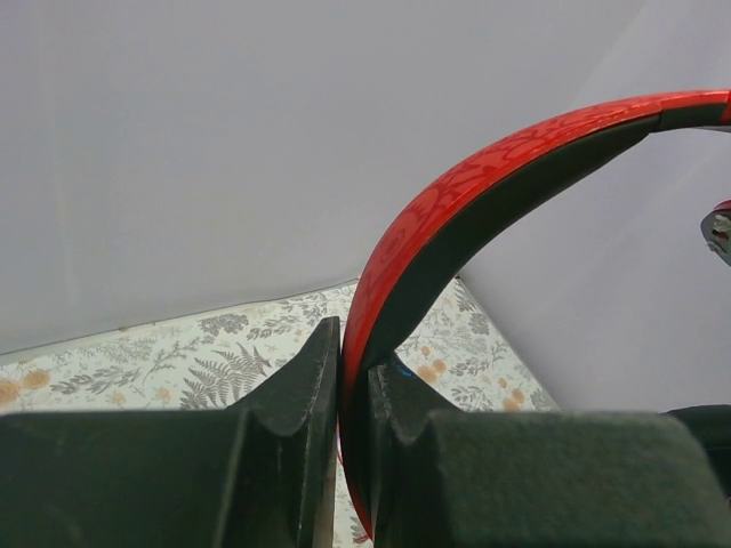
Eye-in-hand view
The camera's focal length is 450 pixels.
- When you look at this photo, can you tell me which of the two, the surface at (577, 26) or the surface at (435, 214), is positioned farther away from the camera that took it?
- Looks like the surface at (577, 26).
- What is the distance between the camera and the surface at (569, 51)?
- The surface at (569, 51) sits about 75.2 cm away.
- distance from the surface at (247, 328) to the surface at (656, 283)?
- Just about 71.3 cm.
- For the log: distance between the surface at (435, 214) and the surface at (644, 305)?
- Best guess: 85.2 cm.
- Determine whether the surface at (656, 283) is positioned at a distance of less than 40 cm from the camera.
- no
- How far does the camera sit from the surface at (603, 225)?
- Somewhere near 82.8 cm.
- What's the depth to the surface at (644, 305)?
- Roughly 79.2 cm from the viewpoint.
- Tell me how far into the scene the surface at (247, 328) sits, measured from the camera.
- I'd estimate 76.3 cm.
